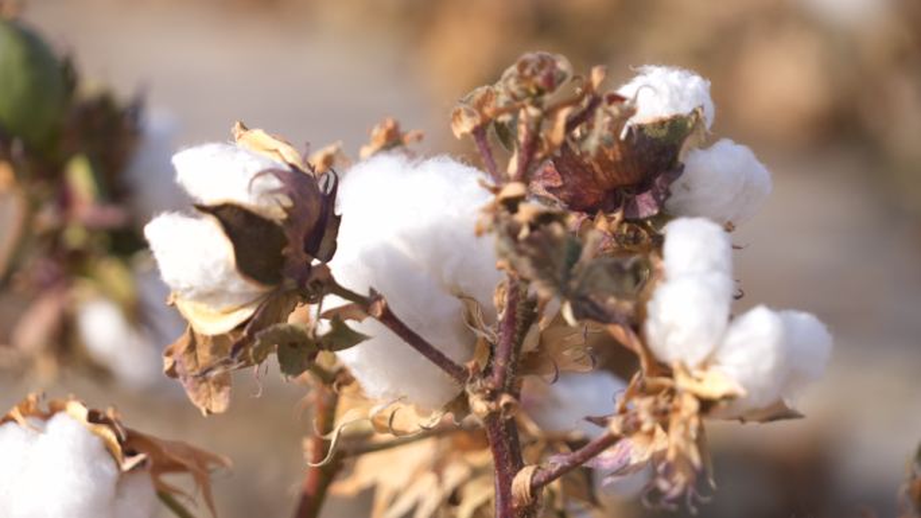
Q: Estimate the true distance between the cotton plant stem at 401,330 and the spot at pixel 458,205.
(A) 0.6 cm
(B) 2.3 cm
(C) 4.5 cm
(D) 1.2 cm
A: (C) 4.5 cm
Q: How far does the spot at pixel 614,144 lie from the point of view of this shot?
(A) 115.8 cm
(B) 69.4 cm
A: (B) 69.4 cm
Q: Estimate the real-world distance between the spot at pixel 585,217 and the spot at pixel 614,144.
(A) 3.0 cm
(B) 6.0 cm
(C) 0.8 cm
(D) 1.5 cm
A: (A) 3.0 cm
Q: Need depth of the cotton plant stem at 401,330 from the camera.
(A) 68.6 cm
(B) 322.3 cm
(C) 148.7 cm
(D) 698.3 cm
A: (A) 68.6 cm
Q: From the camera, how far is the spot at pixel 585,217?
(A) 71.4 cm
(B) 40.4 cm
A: (A) 71.4 cm
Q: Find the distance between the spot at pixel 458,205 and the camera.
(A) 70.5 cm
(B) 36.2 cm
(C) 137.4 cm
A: (A) 70.5 cm
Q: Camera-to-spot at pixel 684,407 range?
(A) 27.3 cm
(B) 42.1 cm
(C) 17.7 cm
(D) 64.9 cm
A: (D) 64.9 cm
